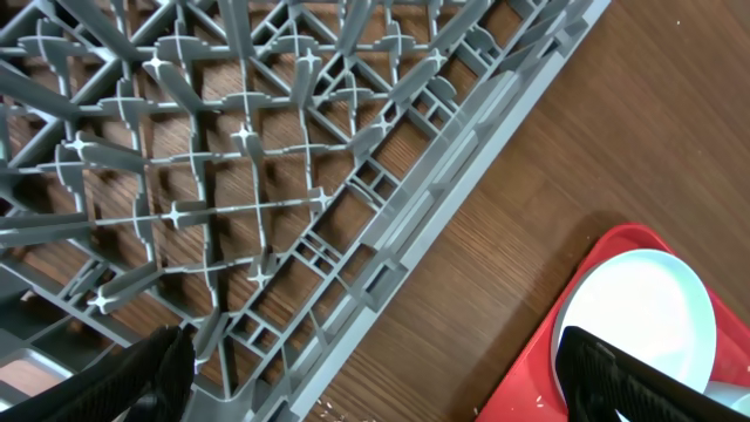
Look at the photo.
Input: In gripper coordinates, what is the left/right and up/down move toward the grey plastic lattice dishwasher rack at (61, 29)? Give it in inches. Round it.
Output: left 8 in, up 3 in
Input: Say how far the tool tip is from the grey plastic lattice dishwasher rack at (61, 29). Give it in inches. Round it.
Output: 11 in
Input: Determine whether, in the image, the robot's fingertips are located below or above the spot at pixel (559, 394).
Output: above
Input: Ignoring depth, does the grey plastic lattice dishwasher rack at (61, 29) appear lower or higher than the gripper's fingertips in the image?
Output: higher
